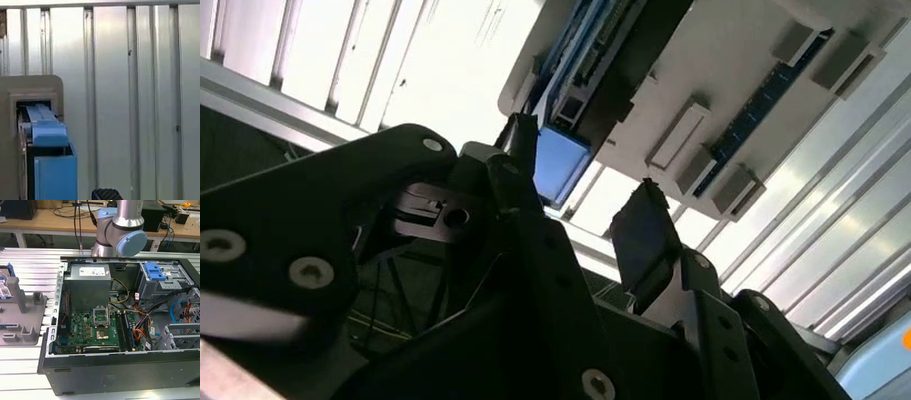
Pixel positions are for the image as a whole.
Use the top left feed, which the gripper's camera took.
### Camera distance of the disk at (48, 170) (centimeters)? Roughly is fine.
17 centimeters

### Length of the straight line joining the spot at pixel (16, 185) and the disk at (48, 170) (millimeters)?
161 millimeters

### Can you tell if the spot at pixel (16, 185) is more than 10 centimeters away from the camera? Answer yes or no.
yes

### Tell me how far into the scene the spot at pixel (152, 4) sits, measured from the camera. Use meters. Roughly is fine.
0.34 meters

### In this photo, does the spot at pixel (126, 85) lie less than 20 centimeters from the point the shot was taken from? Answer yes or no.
no

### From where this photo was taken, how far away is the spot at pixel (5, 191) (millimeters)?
319 millimeters

